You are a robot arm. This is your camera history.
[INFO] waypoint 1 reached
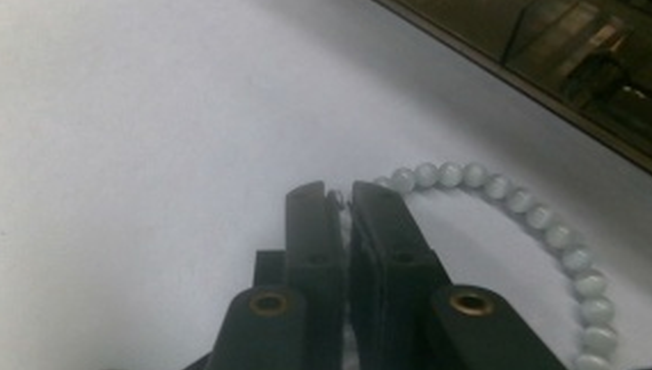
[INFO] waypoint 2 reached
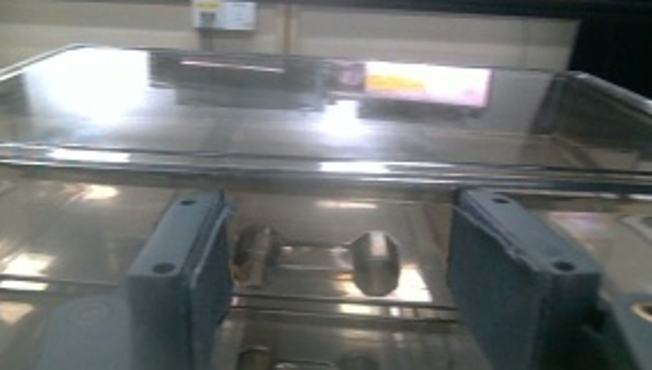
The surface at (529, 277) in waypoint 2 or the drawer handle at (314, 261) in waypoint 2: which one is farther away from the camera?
the drawer handle at (314, 261) in waypoint 2
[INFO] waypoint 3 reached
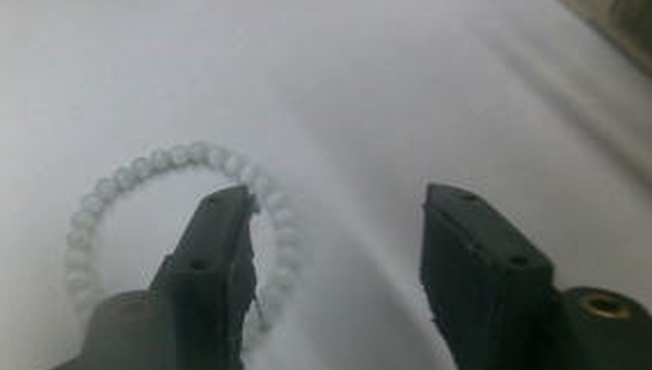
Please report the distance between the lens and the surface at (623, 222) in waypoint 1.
12 cm
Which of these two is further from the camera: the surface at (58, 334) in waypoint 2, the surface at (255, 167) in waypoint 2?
the surface at (255, 167) in waypoint 2
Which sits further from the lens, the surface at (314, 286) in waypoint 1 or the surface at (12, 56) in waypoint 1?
the surface at (12, 56) in waypoint 1
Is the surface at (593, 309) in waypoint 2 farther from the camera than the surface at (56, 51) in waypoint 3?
nope
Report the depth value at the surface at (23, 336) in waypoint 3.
12 cm
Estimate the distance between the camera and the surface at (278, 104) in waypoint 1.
14 cm
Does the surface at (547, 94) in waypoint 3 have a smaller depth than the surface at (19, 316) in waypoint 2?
nope
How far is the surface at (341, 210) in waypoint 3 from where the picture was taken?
14 cm
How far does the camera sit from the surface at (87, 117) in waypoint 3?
15 cm
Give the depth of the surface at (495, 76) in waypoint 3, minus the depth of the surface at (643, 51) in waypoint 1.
5 cm
